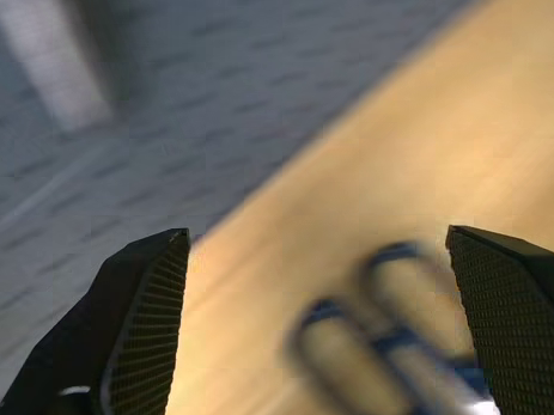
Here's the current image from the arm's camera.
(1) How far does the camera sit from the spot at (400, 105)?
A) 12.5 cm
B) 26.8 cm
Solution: B)
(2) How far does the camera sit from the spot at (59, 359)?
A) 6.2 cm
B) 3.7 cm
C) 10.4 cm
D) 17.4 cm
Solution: A)
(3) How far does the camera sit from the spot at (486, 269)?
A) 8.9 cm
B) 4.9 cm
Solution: A)
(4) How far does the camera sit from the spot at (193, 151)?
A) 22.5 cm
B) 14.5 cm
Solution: A)
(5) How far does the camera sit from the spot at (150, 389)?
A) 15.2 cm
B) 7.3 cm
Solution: B)
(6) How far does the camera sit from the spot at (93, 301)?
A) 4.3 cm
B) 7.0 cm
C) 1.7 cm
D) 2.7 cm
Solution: B)
